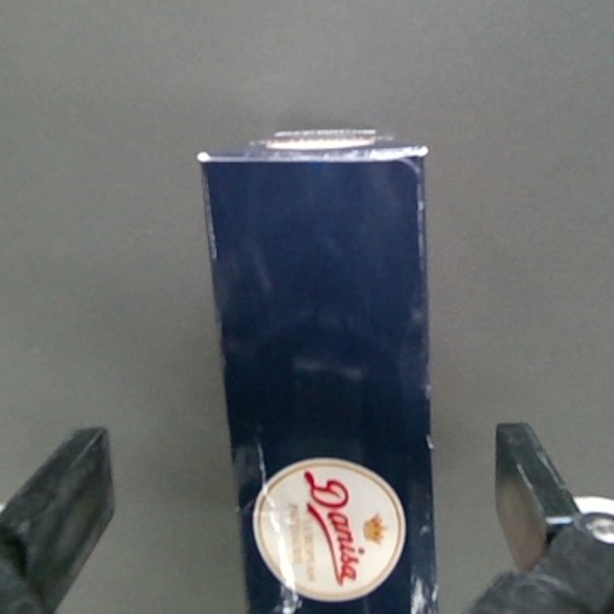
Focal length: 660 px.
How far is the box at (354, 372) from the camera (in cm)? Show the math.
Real span ~ 4.2 cm
Endpoints: (224, 375), (427, 371)
Span in the image = sqrt((427 - 224)**2 + (375 - 371)**2) = 203 px
Distance from the camera = focal length * real span / span in the image = 660 * 4.2 / 203 = 13.7 cm
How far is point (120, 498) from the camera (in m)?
0.270
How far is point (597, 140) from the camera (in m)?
0.249
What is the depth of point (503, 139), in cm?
24.9
